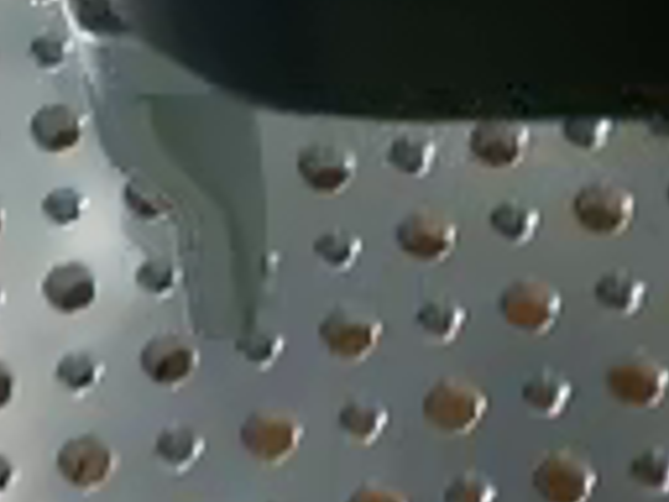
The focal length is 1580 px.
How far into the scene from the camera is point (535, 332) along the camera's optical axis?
0.241 metres

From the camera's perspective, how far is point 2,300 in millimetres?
251

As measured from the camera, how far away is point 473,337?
0.791 ft

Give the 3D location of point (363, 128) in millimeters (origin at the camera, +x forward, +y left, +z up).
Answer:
(254, -5, 20)

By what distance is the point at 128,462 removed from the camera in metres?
0.240

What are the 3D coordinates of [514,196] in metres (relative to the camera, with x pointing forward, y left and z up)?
(0.248, -0.028, 0.009)

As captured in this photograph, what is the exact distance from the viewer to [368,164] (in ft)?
0.826

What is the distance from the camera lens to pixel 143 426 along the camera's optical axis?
0.242 metres

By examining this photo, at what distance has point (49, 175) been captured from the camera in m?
0.257

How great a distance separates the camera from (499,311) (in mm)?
242

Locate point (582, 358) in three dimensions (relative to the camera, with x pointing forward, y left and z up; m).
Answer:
(0.239, -0.038, -0.016)

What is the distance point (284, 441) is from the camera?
0.244 meters
